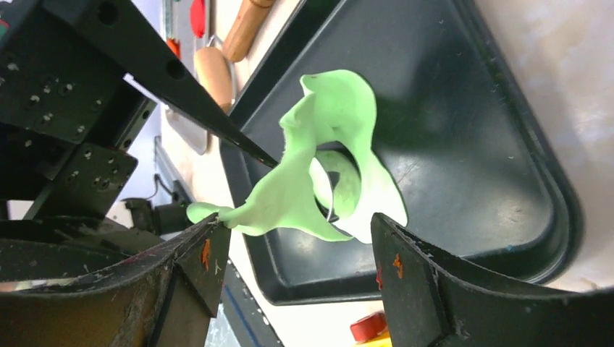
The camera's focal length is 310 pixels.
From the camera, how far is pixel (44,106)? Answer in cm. 11.6 centimetres
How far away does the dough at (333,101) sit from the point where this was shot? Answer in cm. 26.9 centimetres
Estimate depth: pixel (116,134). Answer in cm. 17.6 centimetres
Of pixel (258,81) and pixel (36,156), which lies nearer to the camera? pixel (36,156)
